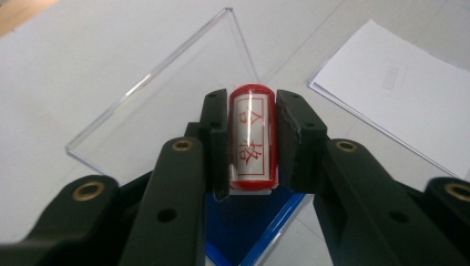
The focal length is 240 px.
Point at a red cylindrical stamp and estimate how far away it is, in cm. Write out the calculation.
Location: (252, 114)
Edges: (251, 84), (254, 189)
Apparent size = √((254 - 251)² + (189 - 84)²) = 105 px
Real size ≈ 4.7 cm
Depth = focal length × real size / apparent size = 240 × 4.7 / 105 = 10.7 cm
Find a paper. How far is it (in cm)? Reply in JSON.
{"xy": [404, 90], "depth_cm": 23.0}
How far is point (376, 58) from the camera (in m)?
0.25
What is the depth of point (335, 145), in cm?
8.0
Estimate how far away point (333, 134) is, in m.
0.22
